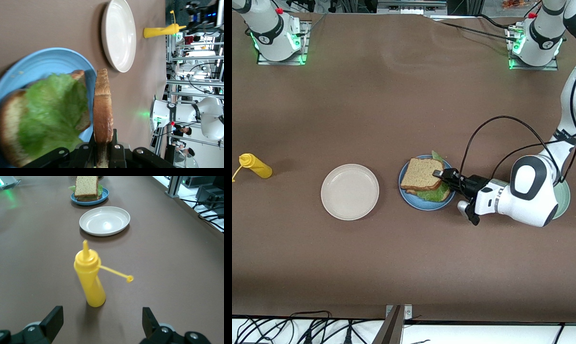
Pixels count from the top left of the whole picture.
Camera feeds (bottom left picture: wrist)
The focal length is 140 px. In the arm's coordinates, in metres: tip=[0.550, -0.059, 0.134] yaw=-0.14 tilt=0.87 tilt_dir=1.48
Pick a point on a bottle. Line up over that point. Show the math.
Bottle: at (90, 277)
Going straight down, the gripper lands at: (111, 338)
Error right in the picture ≈ -0.028 m
Error up in the picture ≈ 0.070 m
Picture right, in the arm's axes = (cos(yaw), sin(yaw)) = (cos(-0.14), sin(-0.14)) = (0.990, -0.140)
Picture up, in the arm's axes = (-sin(yaw), cos(yaw)) = (0.140, 0.990)
Move = error right * picture right + error up * picture up = -0.028 * (0.990, -0.140) + 0.070 * (0.140, 0.990) = (-0.018, 0.073) m
Target = tip + move = (0.550, -0.059) + (-0.018, 0.073) = (0.532, 0.014) m
Length of the move = sqrt((-0.018)^2 + 0.073^2) = 0.075 m
Lined up already (within 0.02 m)? 0.075 >= 0.02, so no
